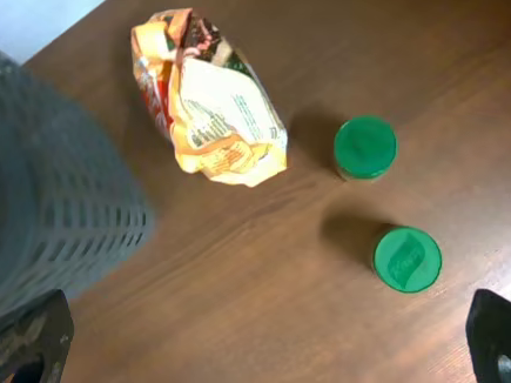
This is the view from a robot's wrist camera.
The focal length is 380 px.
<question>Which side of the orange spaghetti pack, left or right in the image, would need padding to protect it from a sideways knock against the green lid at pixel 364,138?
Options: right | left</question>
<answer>right</answer>
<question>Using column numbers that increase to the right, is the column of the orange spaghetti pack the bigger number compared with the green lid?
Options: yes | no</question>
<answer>no</answer>
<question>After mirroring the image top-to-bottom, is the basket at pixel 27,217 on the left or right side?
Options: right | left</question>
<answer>left</answer>
